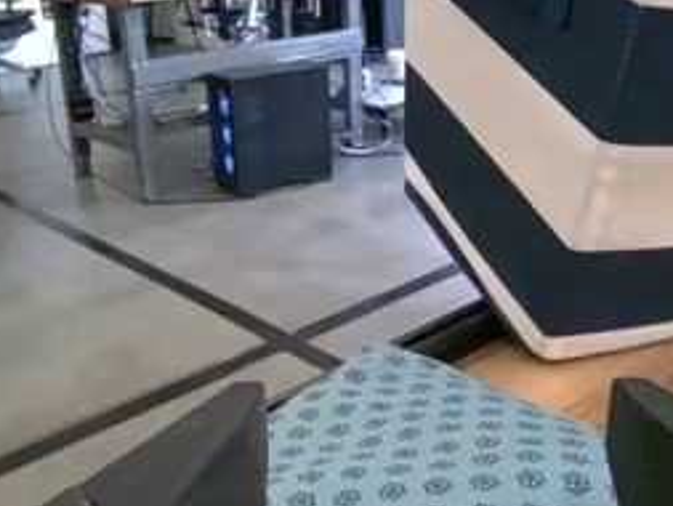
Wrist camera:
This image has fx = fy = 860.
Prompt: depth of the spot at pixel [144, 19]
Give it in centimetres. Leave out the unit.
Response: 364.9

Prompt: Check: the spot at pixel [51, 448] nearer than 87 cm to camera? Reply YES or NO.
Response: NO

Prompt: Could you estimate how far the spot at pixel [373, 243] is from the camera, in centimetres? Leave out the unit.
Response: 325.2

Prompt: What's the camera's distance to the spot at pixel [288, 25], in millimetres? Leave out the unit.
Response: 4283

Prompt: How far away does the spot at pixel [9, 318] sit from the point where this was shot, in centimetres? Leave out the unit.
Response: 272.6

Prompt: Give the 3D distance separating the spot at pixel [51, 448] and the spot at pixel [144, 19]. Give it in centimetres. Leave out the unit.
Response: 216.2

